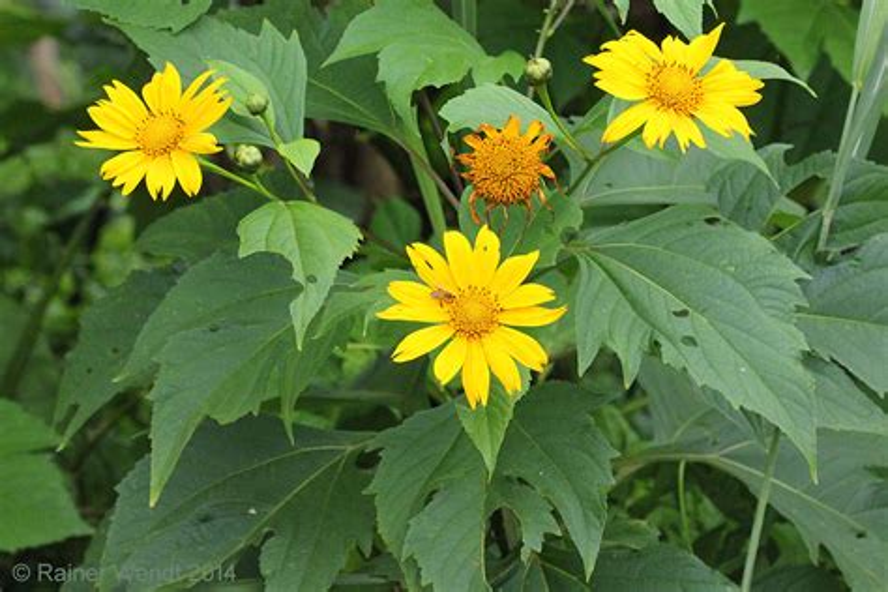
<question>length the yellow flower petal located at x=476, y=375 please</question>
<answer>1.2 inches</answer>
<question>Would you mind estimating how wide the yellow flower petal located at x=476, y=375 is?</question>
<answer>0.5 inches</answer>
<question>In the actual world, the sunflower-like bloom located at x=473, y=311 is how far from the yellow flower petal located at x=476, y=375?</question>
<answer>1.2 inches</answer>
